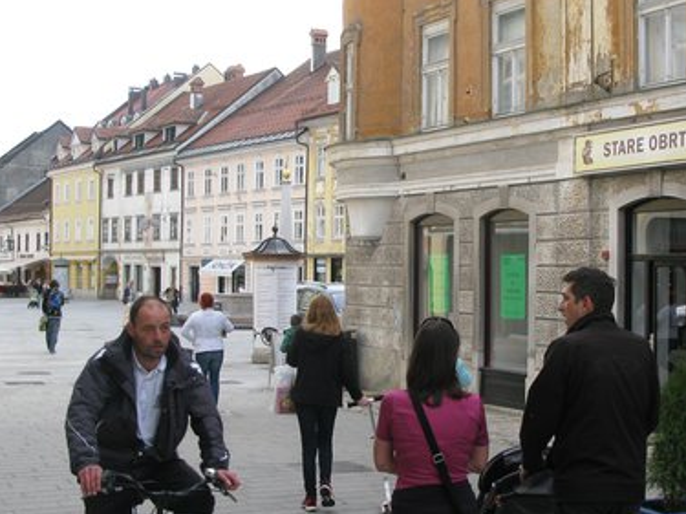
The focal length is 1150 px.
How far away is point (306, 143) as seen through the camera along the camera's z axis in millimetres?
54728

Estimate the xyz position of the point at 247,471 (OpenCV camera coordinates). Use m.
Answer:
(-0.96, 2.18, 11.79)

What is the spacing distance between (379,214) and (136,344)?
1450cm

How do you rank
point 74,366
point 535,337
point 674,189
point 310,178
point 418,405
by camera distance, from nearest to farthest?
point 418,405, point 674,189, point 535,337, point 74,366, point 310,178

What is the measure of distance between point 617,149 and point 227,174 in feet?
162

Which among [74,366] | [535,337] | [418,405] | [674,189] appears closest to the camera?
[418,405]

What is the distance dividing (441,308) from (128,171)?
59.3m

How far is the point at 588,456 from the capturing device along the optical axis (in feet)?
14.9

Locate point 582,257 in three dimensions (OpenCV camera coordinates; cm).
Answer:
(316, 0, 1497)

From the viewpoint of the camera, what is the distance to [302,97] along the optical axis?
194 feet

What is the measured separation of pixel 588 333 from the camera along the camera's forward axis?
15.3ft

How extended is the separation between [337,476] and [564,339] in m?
7.10

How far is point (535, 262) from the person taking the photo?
52.1 feet

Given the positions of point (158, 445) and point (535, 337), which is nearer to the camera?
point (158, 445)

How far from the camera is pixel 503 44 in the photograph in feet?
55.8

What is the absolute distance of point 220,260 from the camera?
58.0 meters

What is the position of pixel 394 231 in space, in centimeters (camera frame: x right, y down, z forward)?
(86, -43, 1933)

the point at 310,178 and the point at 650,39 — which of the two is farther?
the point at 310,178

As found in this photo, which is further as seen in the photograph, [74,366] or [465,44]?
[74,366]

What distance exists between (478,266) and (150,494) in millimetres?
12615

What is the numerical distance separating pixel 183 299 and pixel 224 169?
28.8ft

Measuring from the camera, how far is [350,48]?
1995cm

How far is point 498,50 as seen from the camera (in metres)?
17.1
